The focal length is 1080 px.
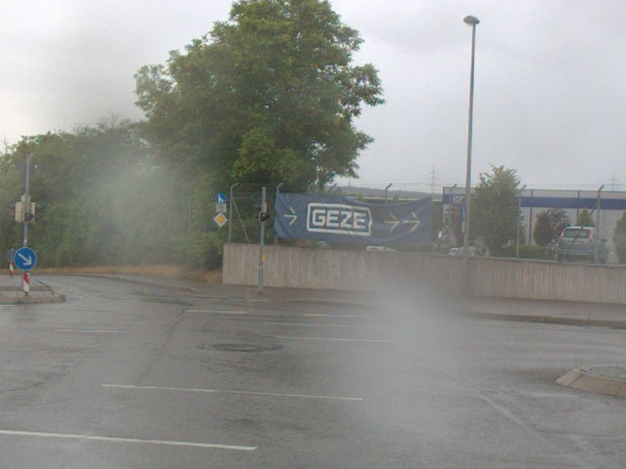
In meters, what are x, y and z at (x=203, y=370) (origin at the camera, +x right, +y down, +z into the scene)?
(-1.39, 1.64, 13.62)

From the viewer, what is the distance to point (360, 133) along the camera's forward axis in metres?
42.0

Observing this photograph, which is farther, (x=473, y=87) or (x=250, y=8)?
(x=250, y=8)

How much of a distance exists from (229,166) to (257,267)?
23.6 feet

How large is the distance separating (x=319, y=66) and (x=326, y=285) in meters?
9.80

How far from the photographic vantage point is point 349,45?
4395 centimetres

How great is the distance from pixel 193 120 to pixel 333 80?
9.75 meters

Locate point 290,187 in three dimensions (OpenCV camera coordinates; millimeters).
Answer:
(-873, -1780, 42824)

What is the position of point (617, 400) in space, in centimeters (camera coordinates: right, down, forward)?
(360, 188, 1287)

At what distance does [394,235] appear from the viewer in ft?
114

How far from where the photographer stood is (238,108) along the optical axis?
4633 centimetres

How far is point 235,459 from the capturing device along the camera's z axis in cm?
789

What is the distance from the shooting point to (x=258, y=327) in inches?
815

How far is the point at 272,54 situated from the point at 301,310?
16399 millimetres

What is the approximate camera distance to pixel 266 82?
41.9 m

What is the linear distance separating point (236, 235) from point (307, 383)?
98.8 ft

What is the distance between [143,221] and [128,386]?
5201cm

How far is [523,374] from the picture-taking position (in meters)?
13.4

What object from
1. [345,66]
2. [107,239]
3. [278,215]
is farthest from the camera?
[107,239]

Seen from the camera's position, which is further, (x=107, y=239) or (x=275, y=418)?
(x=107, y=239)

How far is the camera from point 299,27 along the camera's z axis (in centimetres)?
4124

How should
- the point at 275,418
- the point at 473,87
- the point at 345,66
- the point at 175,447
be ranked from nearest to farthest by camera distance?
the point at 175,447
the point at 275,418
the point at 473,87
the point at 345,66

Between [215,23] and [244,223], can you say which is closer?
[244,223]
